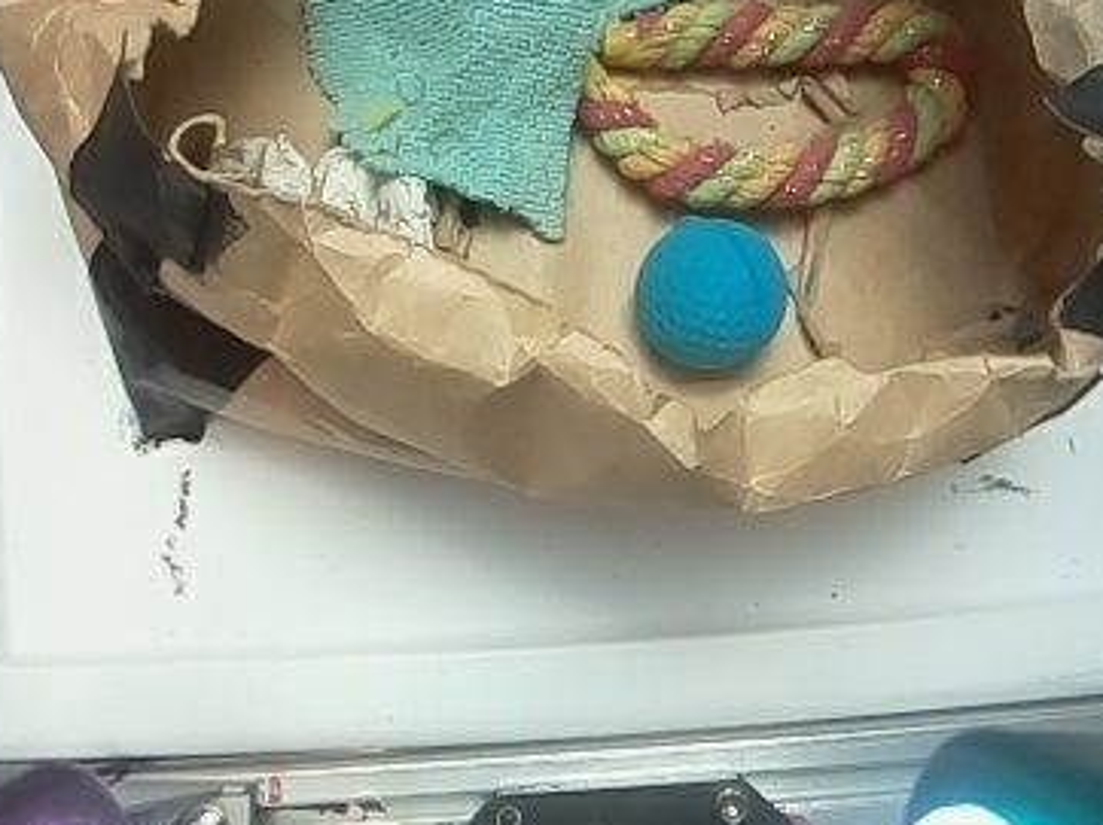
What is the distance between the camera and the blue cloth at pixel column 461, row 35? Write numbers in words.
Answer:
two hundred eighty-four millimetres
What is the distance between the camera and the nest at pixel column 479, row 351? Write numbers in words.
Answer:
one hundred eighty-six millimetres
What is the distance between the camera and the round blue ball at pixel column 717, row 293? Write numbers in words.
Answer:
two hundred sixty-four millimetres
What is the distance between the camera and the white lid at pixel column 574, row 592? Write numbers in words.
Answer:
two hundred eighty-two millimetres
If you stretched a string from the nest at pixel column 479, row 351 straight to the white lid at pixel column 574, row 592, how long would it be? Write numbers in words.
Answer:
one hundred fourteen millimetres
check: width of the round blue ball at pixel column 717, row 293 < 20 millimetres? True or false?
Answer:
false
